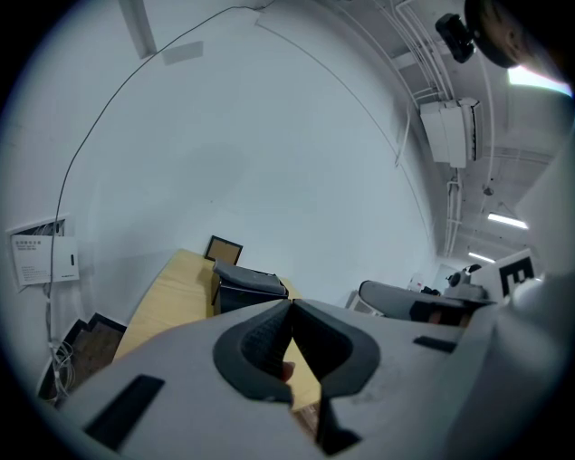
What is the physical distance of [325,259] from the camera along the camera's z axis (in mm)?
887

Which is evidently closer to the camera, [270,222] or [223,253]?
[223,253]

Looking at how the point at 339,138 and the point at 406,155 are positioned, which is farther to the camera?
the point at 406,155

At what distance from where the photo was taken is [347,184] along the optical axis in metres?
0.85

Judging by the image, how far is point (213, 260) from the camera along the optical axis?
1.871 ft

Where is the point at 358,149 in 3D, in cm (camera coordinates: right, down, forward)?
(51.4, -58.8, 84.7)

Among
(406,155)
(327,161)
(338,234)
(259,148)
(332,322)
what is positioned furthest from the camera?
(406,155)

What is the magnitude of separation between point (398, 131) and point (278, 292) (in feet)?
6.52

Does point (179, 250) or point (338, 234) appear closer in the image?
point (179, 250)

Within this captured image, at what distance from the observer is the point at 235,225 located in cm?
60.3

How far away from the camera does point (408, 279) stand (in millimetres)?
2120

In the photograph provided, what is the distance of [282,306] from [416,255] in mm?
3179

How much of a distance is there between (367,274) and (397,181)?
1.03 meters

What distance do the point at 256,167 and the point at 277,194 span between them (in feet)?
0.54

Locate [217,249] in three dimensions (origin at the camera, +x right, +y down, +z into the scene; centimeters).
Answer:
(-31.4, 8.8, 57.5)

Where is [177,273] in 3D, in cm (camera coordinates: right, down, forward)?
(-35.5, 14.2, 36.4)

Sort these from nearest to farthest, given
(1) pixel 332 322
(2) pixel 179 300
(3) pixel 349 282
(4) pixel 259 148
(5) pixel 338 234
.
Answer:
1. (1) pixel 332 322
2. (2) pixel 179 300
3. (4) pixel 259 148
4. (5) pixel 338 234
5. (3) pixel 349 282

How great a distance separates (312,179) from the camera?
28.75 inches

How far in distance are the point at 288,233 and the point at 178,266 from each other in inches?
20.42

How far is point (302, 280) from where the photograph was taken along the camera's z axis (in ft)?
2.75

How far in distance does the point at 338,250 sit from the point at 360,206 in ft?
1.25

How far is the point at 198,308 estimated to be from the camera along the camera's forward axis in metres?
0.29

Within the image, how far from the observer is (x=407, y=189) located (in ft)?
4.42
